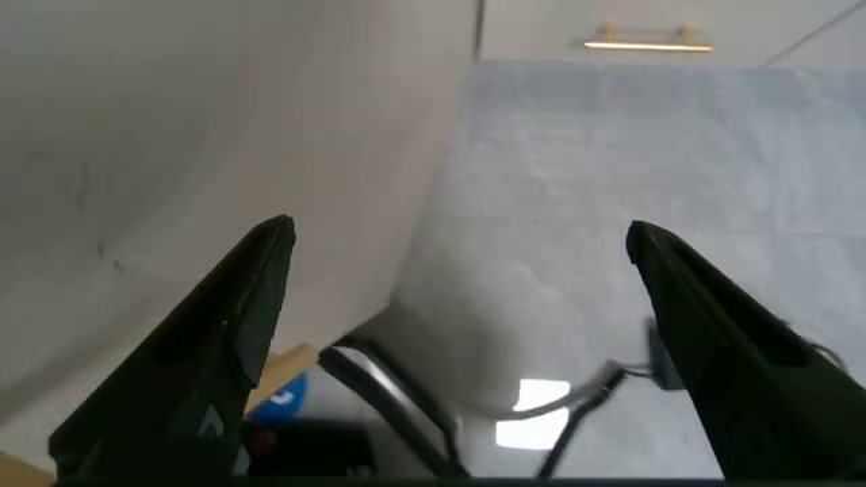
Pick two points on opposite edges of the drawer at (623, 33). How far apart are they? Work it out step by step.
Actual span ≈ 36.1 cm
Opposite edges: (482, 33), (808, 33)
Span in pixels = 808 - 482 = 326 px
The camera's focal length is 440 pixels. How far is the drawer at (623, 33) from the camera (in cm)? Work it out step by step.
Depth = focal length · actual span / span in pixels = 440 · 36.1 / 326 = 48.7 cm
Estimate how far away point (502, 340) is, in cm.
75.7
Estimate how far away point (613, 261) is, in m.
0.75
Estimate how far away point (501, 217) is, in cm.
76.2
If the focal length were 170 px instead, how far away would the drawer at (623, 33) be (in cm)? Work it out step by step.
Depth = focal length · actual span / span in pixels = 170 · 36.1 / 326 = 18.8 cm
